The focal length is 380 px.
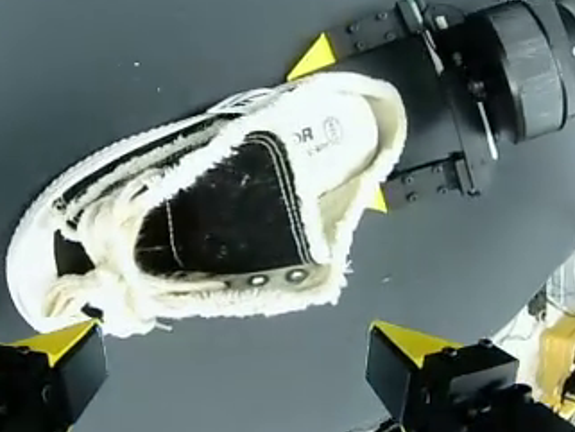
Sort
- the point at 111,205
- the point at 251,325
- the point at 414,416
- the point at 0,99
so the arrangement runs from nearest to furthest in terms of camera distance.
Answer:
the point at 414,416
the point at 111,205
the point at 0,99
the point at 251,325

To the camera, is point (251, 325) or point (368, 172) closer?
point (368, 172)

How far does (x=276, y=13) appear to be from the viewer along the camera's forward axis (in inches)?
9.07

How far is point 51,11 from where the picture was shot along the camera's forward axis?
0.18m

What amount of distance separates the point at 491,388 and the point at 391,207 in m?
0.17

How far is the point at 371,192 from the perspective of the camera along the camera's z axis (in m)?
0.21

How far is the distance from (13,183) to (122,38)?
118 mm

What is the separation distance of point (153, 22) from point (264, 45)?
75mm

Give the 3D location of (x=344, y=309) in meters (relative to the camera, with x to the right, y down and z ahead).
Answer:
(0.046, 0.073, 0.288)

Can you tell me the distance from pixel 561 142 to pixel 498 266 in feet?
0.57

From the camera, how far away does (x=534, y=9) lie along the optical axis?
0.13 meters

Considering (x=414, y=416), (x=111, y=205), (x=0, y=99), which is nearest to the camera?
(x=414, y=416)

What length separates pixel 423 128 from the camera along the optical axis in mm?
226

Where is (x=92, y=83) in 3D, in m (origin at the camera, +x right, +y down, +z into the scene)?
(-0.119, -0.082, 0.201)

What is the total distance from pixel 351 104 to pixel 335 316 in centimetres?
15.8

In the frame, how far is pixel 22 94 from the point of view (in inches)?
7.34

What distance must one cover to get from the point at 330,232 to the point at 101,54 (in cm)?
17.4

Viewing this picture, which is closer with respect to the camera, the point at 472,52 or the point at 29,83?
the point at 472,52

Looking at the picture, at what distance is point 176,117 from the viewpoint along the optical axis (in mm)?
223

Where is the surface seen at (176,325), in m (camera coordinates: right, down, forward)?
(-0.075, 0.077, 0.247)

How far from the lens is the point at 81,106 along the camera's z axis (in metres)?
0.20

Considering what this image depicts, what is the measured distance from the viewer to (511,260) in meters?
0.35

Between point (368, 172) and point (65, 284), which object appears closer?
point (65, 284)
